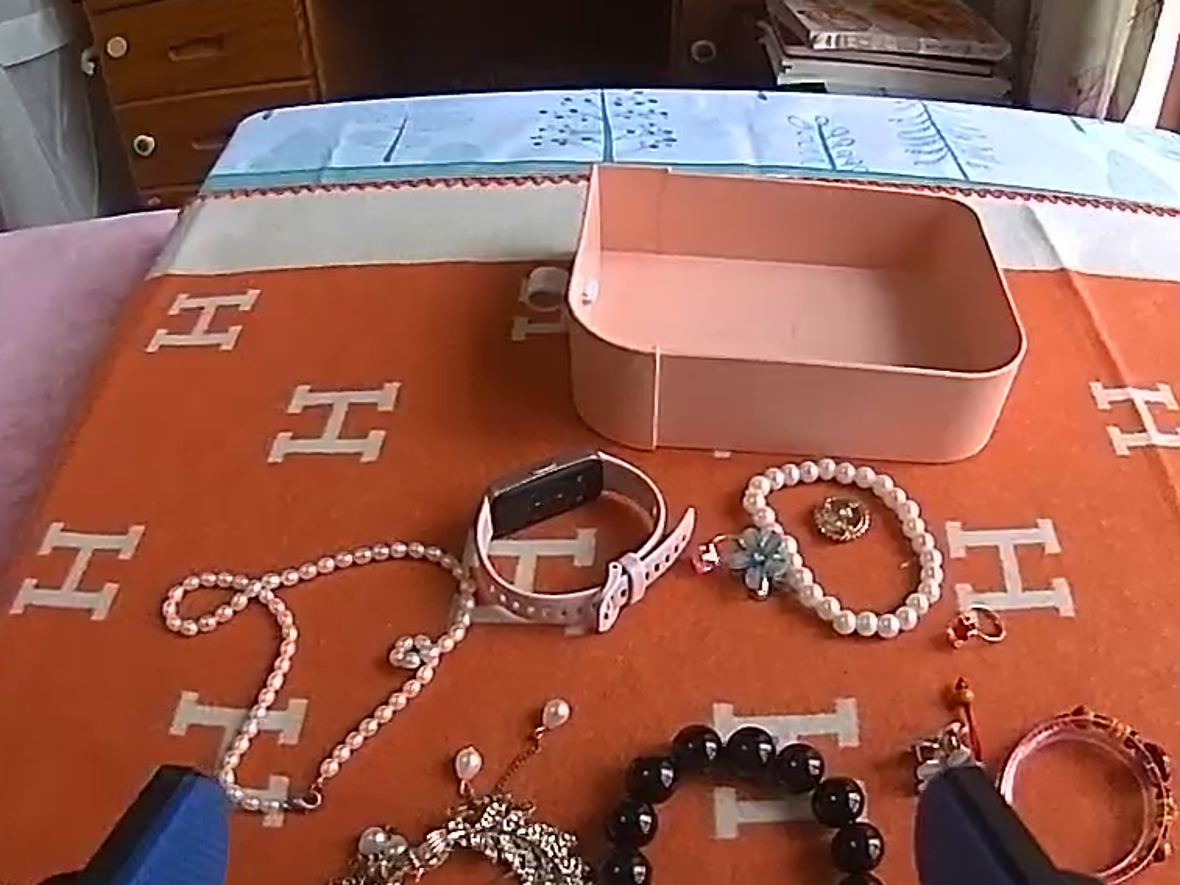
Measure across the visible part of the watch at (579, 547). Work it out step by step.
Physical size ≈ 6.3 cm
Opposite edges: (496, 484), (641, 595)
Apparent size = √((641 − 496)² + (595 − 484)²) = 183 px
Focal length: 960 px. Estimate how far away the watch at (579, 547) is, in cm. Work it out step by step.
Distance from the camera = focal length × physical size ÷ apparent size = 960 × 6.3 ÷ 183 = 33.0 cm
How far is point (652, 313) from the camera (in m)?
0.419
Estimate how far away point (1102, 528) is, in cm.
33.3
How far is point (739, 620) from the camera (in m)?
0.314
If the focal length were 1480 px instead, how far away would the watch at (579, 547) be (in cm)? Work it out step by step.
Distance from the camera = focal length × physical size ÷ apparent size = 1480 × 6.3 ÷ 183 = 51.0 cm
